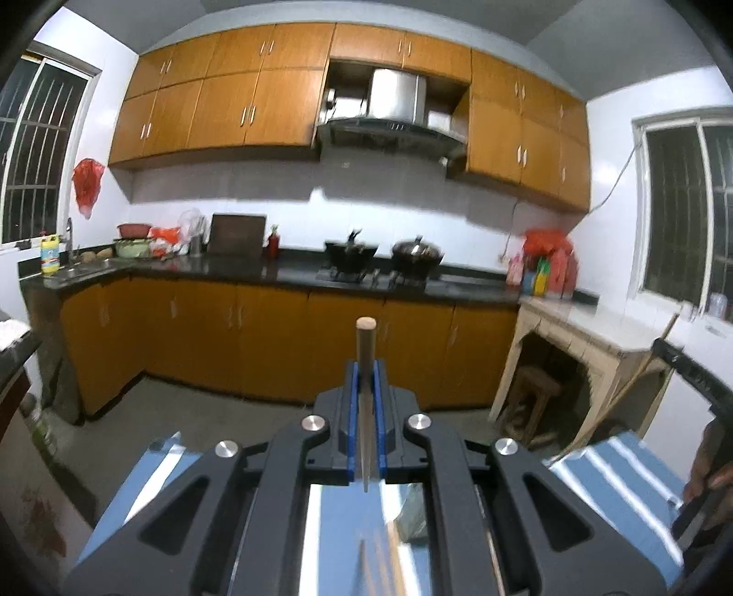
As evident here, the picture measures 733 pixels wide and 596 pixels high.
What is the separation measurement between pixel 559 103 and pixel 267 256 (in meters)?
2.483

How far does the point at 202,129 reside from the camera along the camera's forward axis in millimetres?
1275

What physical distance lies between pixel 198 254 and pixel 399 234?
142.4 cm

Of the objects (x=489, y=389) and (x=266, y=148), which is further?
(x=489, y=389)

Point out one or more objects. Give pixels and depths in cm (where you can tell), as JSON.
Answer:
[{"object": "wooden chopstick", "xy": [365, 342]}, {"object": "green utensil holder", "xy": [412, 514], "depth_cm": 27.6}, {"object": "blue striped tablecloth", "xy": [619, 482]}]

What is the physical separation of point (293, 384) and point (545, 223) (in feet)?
7.336

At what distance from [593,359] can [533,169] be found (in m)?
1.286

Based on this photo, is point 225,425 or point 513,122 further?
point 513,122

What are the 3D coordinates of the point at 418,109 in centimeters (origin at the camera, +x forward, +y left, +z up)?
(140.8, -32.0, 115.0)

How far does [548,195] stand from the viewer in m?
1.548

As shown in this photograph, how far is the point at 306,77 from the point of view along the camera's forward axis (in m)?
1.249

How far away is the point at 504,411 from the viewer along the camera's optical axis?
5.009 ft

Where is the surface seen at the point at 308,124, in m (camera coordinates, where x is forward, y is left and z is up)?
(1.333, 0.323, 0.974)

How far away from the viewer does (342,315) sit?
1406 millimetres

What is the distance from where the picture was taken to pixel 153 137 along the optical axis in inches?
48.72

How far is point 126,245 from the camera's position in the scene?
1.429 m

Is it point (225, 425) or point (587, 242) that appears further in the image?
point (587, 242)

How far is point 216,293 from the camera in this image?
1324mm
